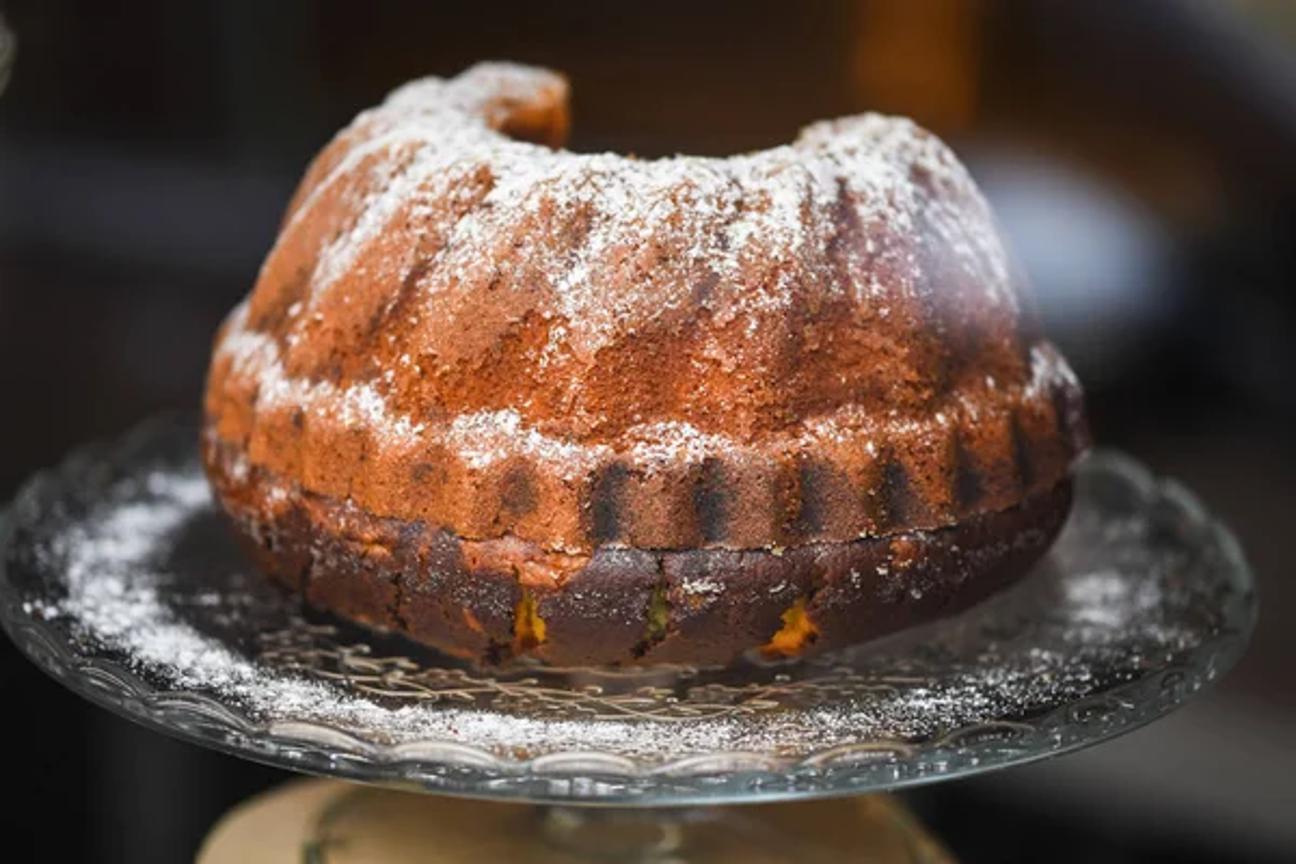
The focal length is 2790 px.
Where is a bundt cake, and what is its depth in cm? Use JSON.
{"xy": [638, 389], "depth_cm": 73.8}
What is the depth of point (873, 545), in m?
0.76
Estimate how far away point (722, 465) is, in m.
0.74
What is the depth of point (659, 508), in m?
0.74
